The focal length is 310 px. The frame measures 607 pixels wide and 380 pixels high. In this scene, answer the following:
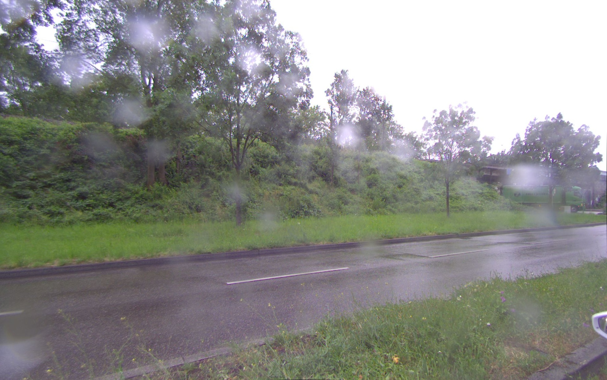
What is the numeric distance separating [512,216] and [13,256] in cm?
2656

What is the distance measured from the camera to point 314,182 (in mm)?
22887

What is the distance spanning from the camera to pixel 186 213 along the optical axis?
50.0 feet

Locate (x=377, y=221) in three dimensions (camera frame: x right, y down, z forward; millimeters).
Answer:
(3791, 1467, 16367)

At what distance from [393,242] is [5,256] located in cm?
1185

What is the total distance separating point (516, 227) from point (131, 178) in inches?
856

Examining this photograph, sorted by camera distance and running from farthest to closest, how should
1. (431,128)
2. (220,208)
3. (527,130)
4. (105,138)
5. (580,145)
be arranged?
(527,130), (580,145), (431,128), (105,138), (220,208)

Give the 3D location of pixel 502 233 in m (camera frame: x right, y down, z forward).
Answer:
(10.90, 2.17, 17.24)

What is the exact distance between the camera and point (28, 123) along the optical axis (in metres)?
18.1

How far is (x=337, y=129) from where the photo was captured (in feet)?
78.1

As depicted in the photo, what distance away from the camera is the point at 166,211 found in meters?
14.4

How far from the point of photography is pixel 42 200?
13173mm

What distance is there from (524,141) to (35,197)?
118 ft

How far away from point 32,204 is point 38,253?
7.21 m

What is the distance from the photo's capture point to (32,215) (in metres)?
12.2

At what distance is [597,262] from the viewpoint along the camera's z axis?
6.11 metres

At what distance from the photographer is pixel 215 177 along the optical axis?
1947 cm

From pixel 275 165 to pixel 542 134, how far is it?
24.0 m

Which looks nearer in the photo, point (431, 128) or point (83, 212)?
point (83, 212)

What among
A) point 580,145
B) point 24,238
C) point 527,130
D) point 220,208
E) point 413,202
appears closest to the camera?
point 24,238

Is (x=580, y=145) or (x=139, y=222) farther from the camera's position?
(x=580, y=145)

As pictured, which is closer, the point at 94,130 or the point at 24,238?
the point at 24,238

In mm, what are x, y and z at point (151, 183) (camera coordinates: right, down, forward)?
(-8555, -466, 17227)
